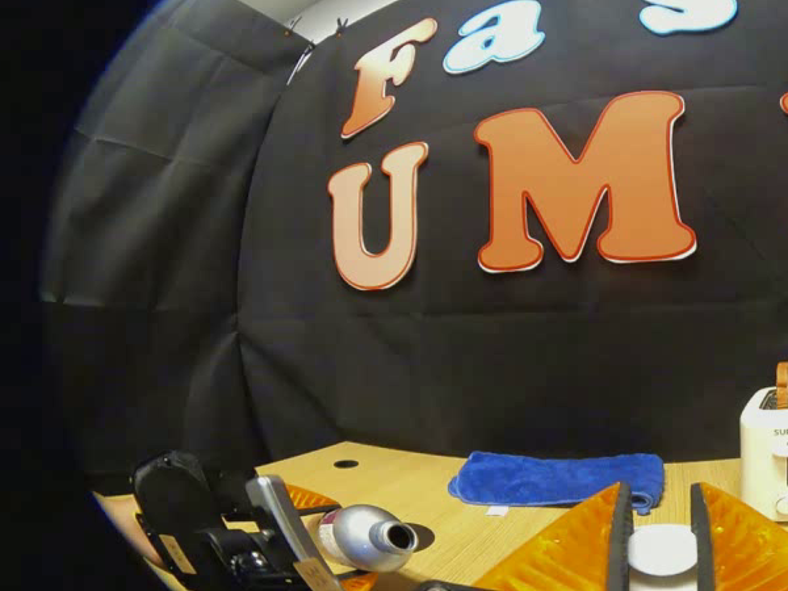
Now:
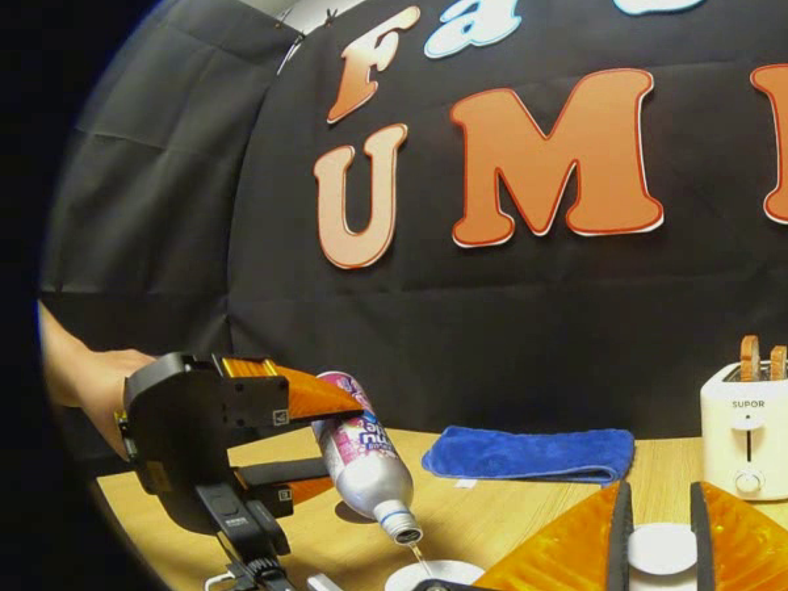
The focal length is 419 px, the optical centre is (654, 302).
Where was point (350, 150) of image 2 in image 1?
[366, 167]
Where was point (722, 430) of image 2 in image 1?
[763, 456]
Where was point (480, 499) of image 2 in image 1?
[513, 526]
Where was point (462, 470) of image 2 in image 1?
[493, 497]
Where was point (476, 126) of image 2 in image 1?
[501, 147]
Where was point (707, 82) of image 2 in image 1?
[737, 106]
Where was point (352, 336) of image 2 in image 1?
[370, 359]
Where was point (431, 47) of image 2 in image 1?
[450, 62]
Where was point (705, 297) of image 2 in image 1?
[737, 323]
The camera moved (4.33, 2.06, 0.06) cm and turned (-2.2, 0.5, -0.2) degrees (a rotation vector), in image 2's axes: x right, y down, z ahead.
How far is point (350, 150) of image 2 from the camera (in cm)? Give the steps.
In image 1: (366, 167)
Lens distortion: too large to triangulate
Depth ≈ 65.8 cm
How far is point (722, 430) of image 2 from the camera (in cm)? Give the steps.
In image 1: (763, 456)
Lens distortion: too large to triangulate
Depth ≈ 44.3 cm
